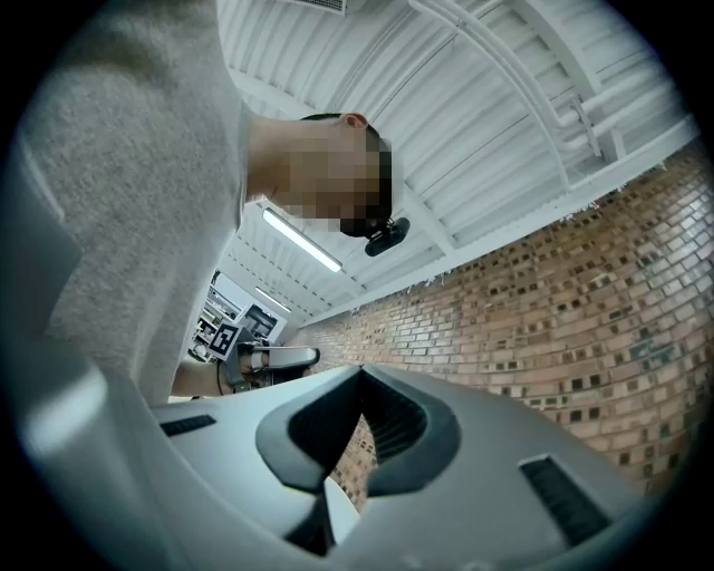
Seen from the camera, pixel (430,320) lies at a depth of 1.21 m.
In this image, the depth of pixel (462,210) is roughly 1.31 m.
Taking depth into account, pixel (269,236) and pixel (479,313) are 3.32 m apart.
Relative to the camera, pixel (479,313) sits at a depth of 0.89 m.
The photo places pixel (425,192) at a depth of 1.34 m.
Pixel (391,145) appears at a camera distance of 1.15 m.
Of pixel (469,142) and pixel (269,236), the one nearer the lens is pixel (469,142).
